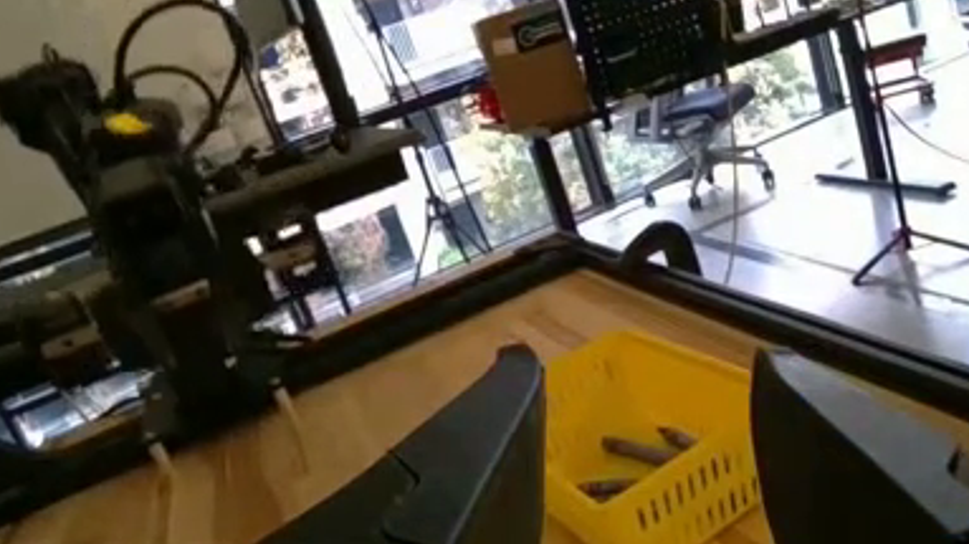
What's the straight-line gap from fingertip to the yellow bin at pixel (x=631, y=383)?
(A) 5.6 inches
(B) 26.8 inches
(C) 9.4 inches
(D) 15.9 inches
Answer: D
